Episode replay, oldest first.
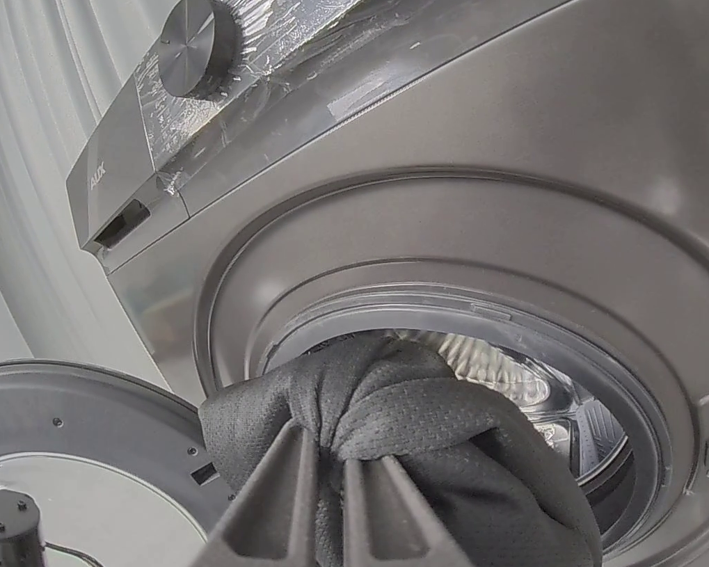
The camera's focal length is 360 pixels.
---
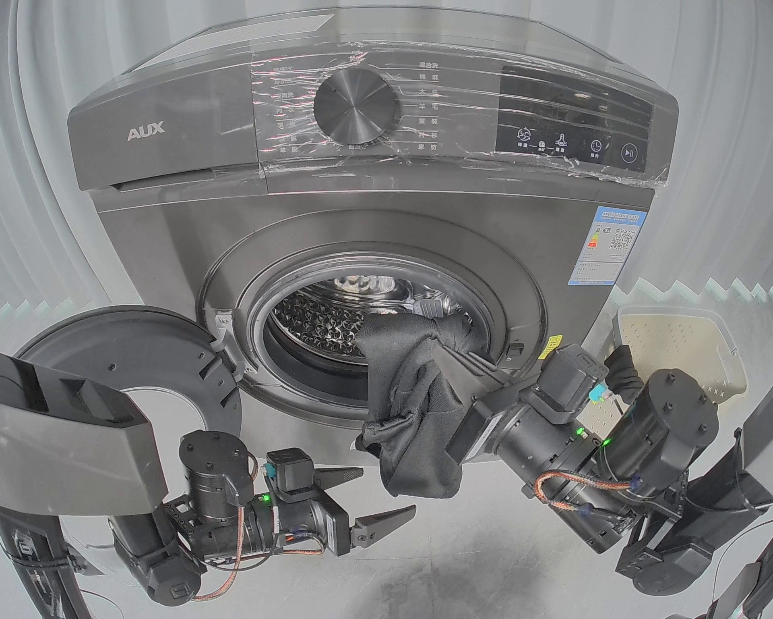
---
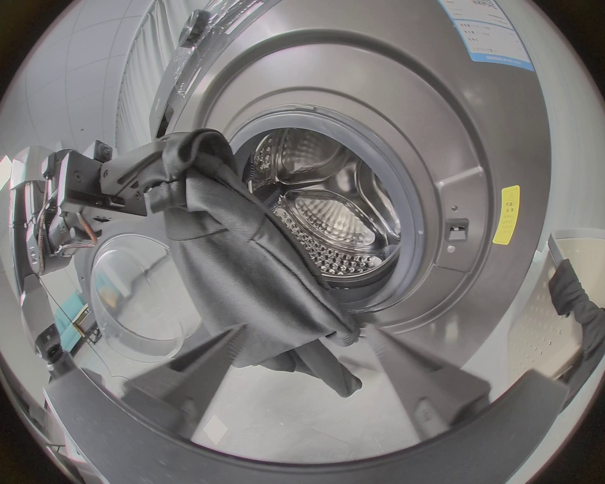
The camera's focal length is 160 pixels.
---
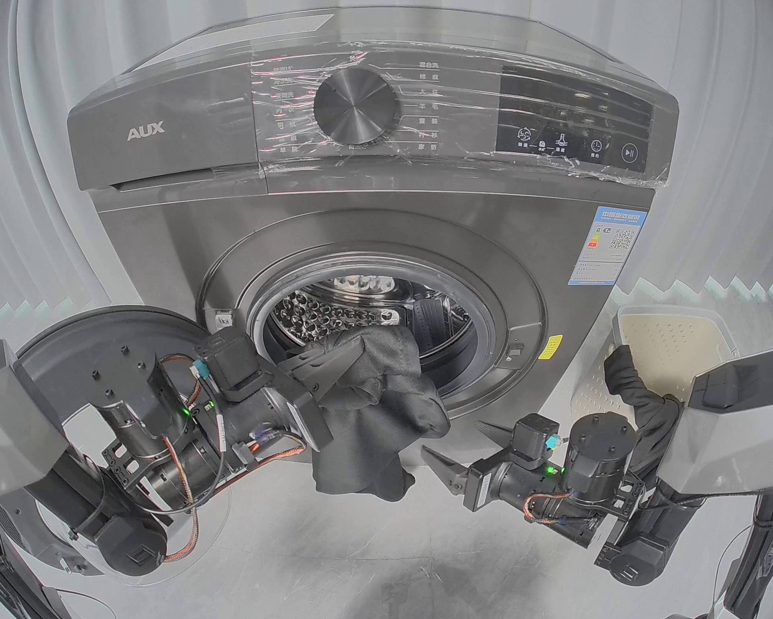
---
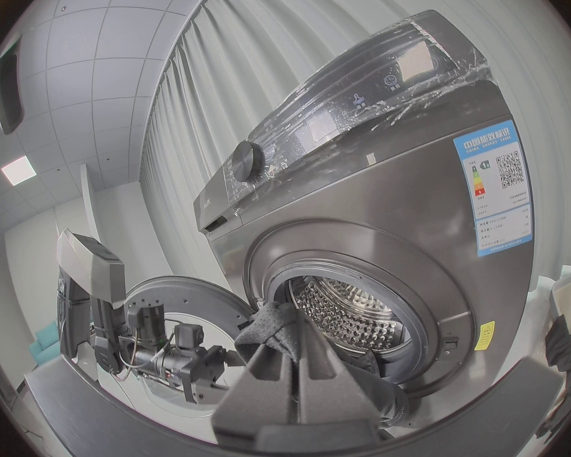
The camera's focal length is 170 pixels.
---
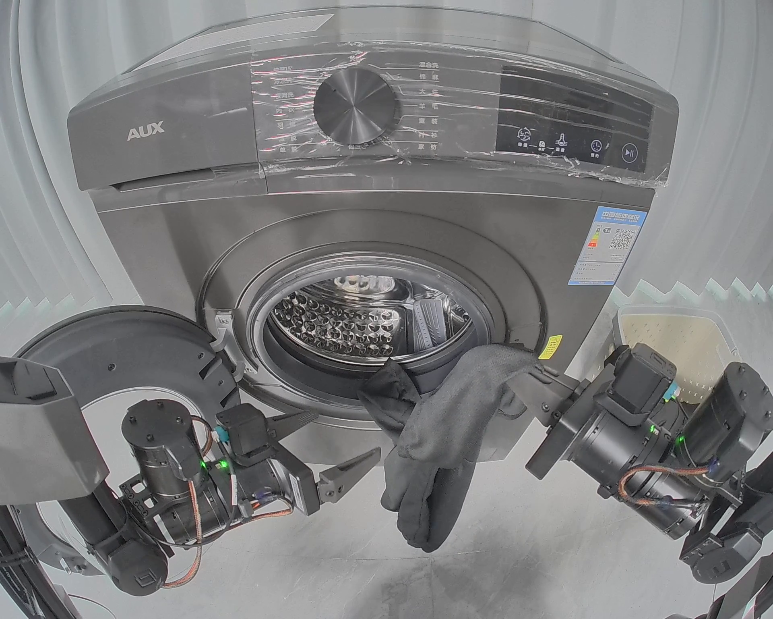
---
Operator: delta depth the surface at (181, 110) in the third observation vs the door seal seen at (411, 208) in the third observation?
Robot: 4.9 centimeters
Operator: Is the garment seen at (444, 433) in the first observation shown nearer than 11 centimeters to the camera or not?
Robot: yes
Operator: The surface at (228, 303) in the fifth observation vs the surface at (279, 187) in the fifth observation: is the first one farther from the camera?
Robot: yes
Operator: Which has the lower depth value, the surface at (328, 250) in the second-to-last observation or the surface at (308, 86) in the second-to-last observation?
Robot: the surface at (308, 86) in the second-to-last observation
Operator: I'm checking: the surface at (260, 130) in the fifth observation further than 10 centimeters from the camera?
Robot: yes
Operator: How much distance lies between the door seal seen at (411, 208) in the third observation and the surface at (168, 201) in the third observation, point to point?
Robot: 20.0 centimeters
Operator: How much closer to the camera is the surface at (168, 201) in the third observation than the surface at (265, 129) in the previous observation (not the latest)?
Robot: 11.2 centimeters
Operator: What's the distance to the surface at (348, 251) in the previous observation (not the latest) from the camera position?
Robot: 20.6 centimeters
